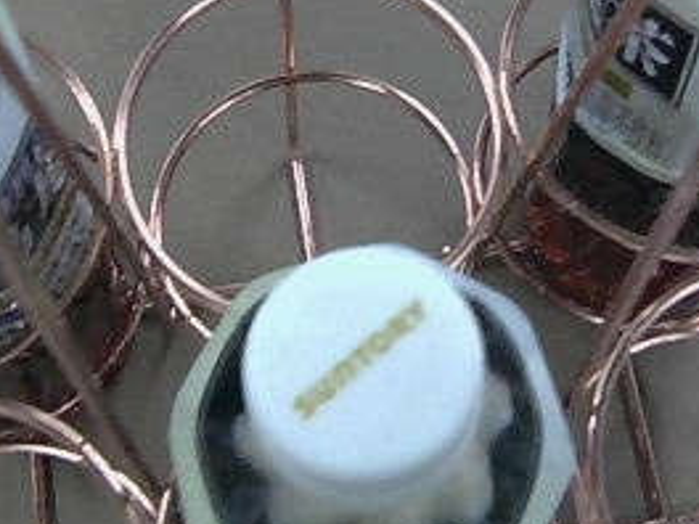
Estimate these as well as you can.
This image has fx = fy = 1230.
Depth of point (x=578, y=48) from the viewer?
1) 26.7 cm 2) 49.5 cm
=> 1)
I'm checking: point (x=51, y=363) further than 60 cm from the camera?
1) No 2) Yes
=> 1)
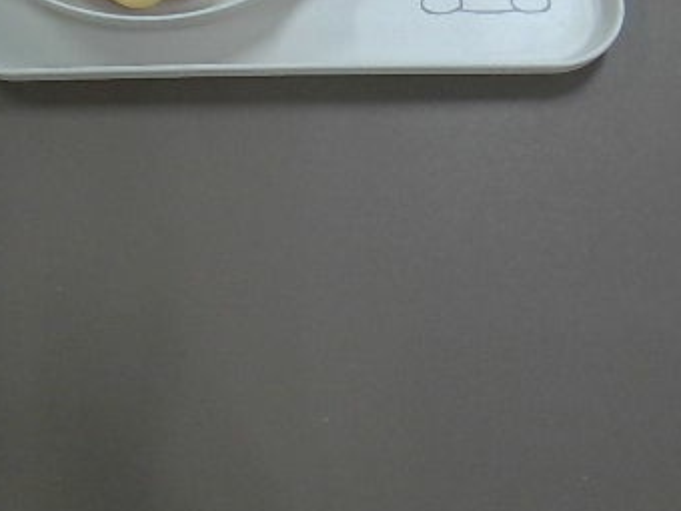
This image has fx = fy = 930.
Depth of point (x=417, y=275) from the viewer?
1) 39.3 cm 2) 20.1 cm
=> 1)
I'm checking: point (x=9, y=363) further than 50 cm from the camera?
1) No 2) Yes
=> 1)
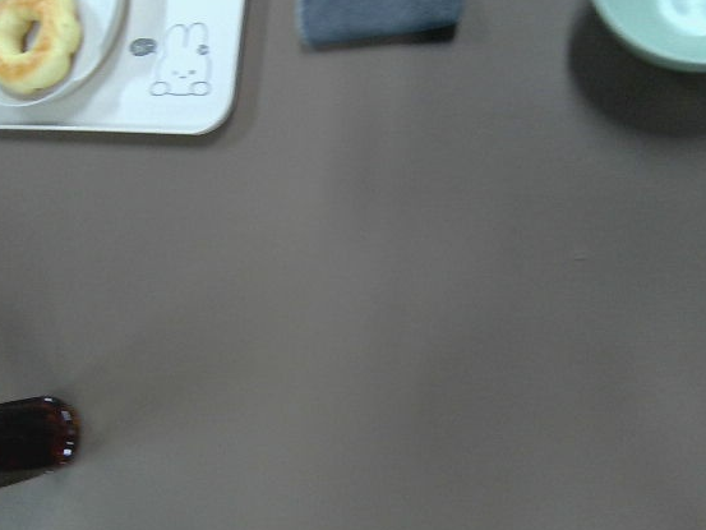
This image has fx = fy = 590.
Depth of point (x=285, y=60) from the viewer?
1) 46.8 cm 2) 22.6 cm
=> 1)
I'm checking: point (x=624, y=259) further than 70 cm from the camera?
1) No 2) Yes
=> 1)
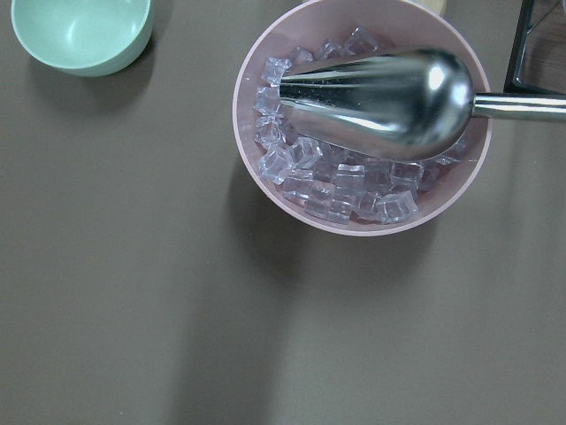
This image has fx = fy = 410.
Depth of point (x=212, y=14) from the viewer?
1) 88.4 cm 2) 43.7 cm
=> 2)
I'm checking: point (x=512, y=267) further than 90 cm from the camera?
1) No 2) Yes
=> 1)
